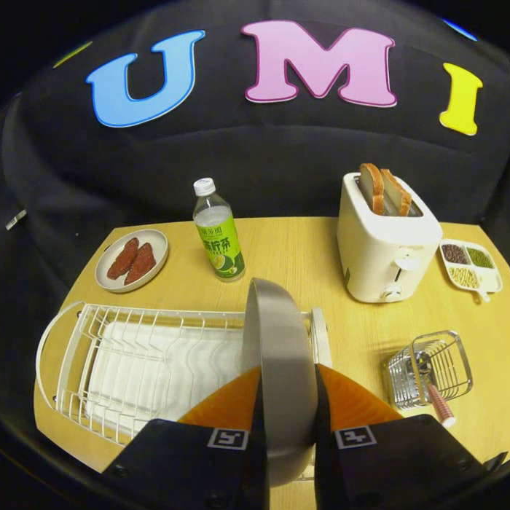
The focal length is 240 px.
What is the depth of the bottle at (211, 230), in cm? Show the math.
True size ~ 5.5 cm
Opposite edges: (199, 235), (234, 222)
Apparent size = sqrt((234 - 199)**2 + (235 - 222)**2) = 37 px
Distance from the camera = focal length * true size / apparent size = 240 * 5.5 / 37 = 35.7 cm
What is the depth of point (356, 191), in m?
0.344
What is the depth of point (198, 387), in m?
0.279
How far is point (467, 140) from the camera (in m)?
0.430
